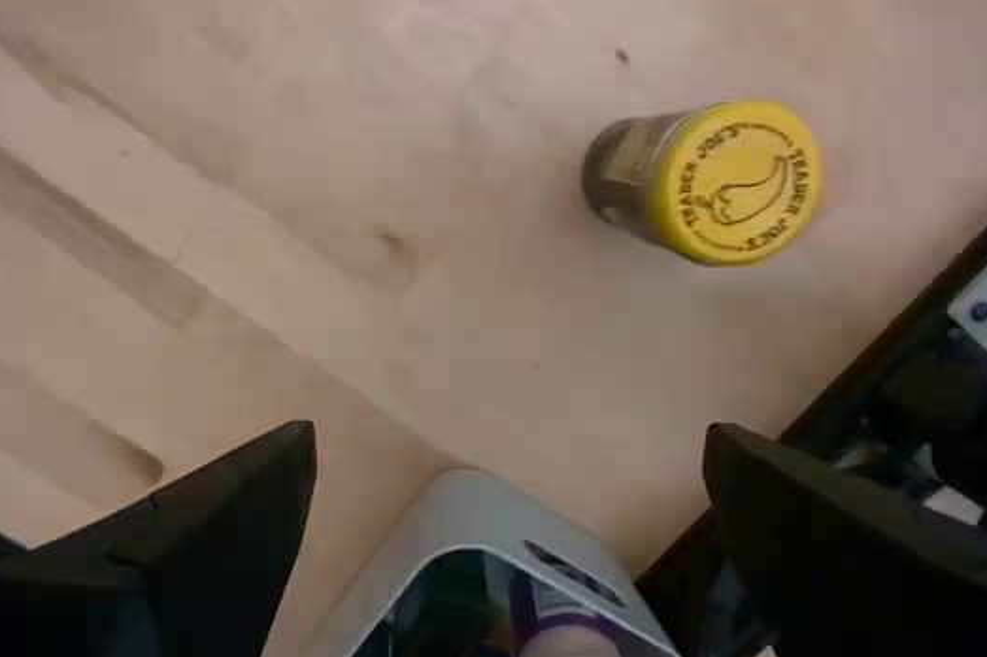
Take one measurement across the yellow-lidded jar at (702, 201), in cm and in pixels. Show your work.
Actual size ≈ 4.5 cm
Edges: (702, 108), (702, 263)
Size in pixels = 263 − 108 = 155 px
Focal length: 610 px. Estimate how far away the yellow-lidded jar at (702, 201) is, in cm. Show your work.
Distance = focal length × actual size / size in pixels = 610 × 4.5 / 155 = 17.7 cm
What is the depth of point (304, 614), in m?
0.348
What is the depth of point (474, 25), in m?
0.262
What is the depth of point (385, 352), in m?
0.303
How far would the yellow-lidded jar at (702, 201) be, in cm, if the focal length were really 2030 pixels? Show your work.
Distance = focal length × actual size / size in pixels = 2030 × 4.5 / 155 = 58.9 cm
